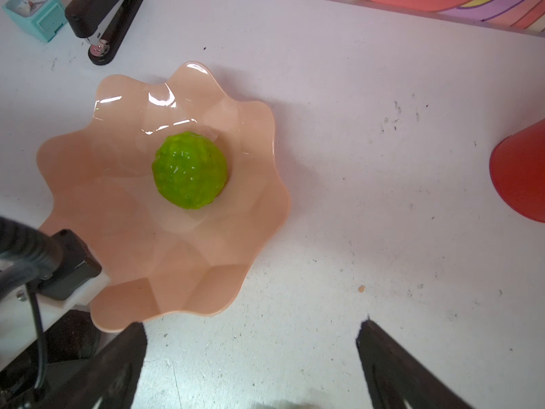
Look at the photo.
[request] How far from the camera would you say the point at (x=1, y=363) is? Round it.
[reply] around 0.13 m
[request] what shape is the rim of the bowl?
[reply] scalloped, like a flower
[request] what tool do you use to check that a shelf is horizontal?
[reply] a spirit level
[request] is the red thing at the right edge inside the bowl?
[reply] No, it's on the white surface away from the bowl.
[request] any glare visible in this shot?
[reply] Yes, there are bright reflections on the bowl's glossy inside near the rim.
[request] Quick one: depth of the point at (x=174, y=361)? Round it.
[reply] around 0.23 m
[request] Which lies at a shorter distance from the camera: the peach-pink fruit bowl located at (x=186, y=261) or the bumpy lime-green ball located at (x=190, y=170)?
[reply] the bumpy lime-green ball
